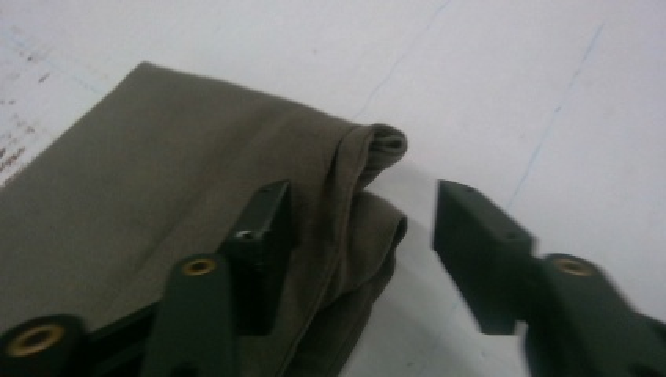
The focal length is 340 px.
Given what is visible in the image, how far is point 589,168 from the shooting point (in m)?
0.123

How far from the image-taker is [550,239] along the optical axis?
114mm

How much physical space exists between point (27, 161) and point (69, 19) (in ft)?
0.428

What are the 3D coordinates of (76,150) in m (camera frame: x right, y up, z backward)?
(-0.118, 0.017, -0.155)

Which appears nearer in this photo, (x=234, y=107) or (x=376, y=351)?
(x=376, y=351)

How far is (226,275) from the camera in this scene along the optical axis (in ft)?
0.206

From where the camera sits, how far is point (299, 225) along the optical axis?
0.320 ft

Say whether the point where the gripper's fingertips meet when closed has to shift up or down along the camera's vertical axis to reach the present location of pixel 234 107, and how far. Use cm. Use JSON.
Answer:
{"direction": "up", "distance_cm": 3.7}

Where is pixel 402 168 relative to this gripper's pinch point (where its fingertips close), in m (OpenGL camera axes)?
(0.019, 0.014, -0.024)

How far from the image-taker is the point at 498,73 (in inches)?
5.95

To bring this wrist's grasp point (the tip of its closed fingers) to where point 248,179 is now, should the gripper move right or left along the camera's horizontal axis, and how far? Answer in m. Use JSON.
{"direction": "left", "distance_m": 0.035}

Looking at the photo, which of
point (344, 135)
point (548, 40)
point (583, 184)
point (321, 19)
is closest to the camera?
point (344, 135)

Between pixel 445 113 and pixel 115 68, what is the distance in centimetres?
19.6

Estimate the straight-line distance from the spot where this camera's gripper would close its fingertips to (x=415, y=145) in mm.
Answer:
45

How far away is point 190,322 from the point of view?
0.171ft

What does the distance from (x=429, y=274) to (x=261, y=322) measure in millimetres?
65

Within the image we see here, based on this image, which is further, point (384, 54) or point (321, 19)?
point (321, 19)

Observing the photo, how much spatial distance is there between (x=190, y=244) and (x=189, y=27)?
0.559ft

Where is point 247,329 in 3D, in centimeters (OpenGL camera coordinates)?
(-1.8, -3.0, -7.3)

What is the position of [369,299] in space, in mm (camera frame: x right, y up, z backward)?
(11, -33, -100)

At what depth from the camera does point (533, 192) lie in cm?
12.3

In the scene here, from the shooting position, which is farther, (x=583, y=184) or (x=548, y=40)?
(x=548, y=40)

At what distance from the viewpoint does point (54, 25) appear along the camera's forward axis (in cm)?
24.8

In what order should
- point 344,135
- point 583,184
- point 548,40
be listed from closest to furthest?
point 344,135, point 583,184, point 548,40

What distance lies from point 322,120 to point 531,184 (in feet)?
0.265

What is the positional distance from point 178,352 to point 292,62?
0.160 metres

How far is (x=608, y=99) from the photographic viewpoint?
135 mm
